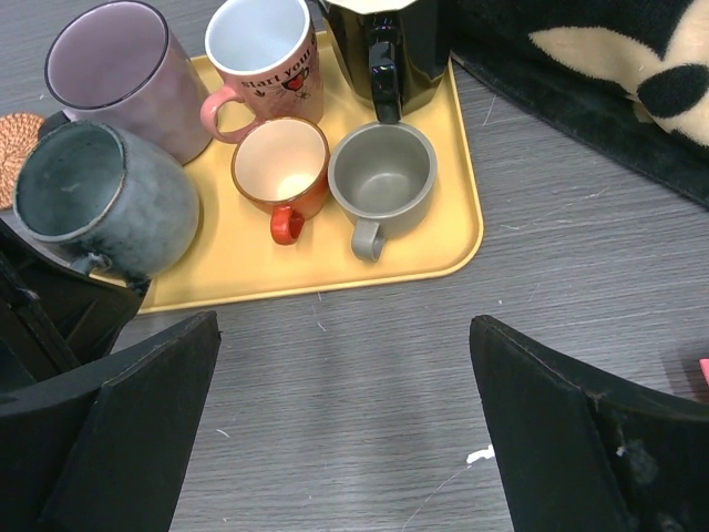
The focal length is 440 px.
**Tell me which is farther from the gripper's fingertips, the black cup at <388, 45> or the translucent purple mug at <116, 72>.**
translucent purple mug

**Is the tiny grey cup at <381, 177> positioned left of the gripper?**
No.

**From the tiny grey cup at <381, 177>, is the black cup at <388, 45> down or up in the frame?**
up

